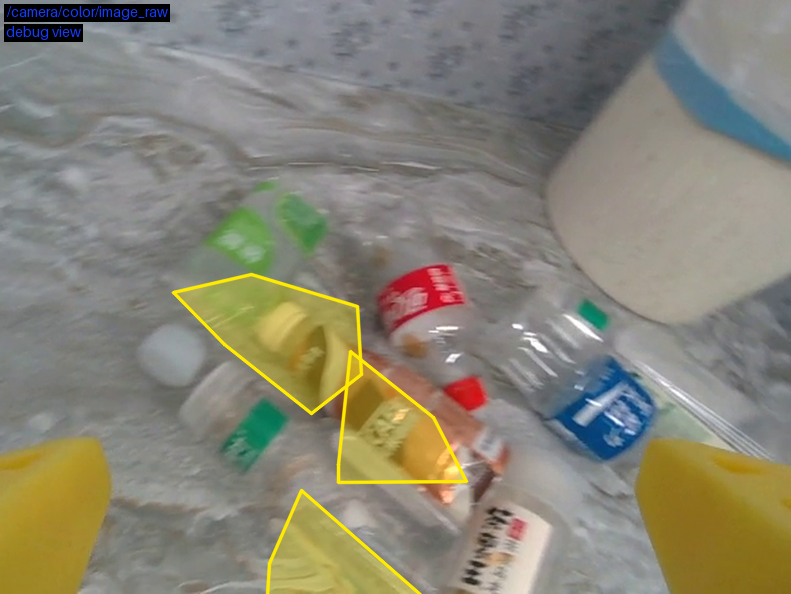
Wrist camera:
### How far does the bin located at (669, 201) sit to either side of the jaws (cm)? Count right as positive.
24.8

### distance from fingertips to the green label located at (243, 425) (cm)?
18.9

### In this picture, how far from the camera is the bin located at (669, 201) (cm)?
43.7

